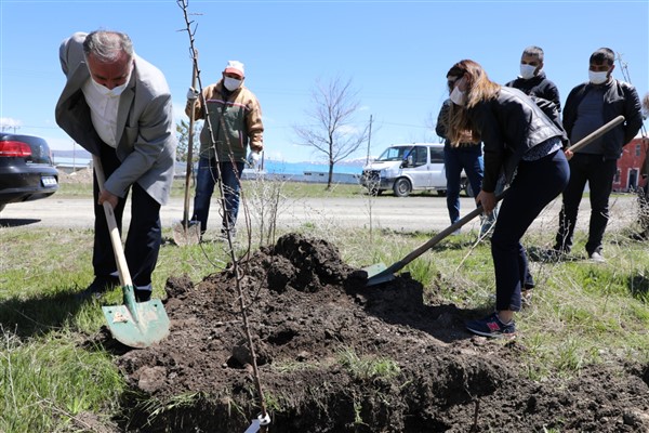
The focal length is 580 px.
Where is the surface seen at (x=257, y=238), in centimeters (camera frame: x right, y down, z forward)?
(-61, 20, 532)

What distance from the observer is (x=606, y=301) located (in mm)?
3926

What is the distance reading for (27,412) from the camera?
246 cm

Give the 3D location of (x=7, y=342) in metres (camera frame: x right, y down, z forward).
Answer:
(-1.63, 0.65, 2.96)

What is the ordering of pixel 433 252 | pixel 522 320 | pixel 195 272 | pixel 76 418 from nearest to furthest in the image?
pixel 76 418 < pixel 522 320 < pixel 195 272 < pixel 433 252

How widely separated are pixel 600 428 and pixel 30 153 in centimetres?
788

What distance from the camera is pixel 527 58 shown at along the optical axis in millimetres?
5133

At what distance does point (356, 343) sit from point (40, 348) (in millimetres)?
1647

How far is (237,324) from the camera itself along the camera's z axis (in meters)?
3.31

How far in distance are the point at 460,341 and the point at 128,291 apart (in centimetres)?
192

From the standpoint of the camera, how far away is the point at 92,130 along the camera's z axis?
3801 millimetres

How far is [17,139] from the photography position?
786 centimetres

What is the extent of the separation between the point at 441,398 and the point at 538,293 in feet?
5.04

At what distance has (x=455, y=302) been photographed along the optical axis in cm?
412

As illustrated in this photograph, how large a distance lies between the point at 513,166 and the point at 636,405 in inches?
53.6

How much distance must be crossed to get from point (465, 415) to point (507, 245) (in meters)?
1.08

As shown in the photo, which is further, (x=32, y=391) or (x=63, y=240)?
(x=63, y=240)

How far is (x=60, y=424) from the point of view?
247cm

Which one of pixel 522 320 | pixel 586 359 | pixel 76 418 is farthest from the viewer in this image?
pixel 522 320

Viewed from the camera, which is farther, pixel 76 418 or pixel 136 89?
pixel 136 89

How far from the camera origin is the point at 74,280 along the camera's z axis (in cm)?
430

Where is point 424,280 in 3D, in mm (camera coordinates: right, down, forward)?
(739, 475, 4273)

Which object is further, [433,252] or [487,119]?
[433,252]
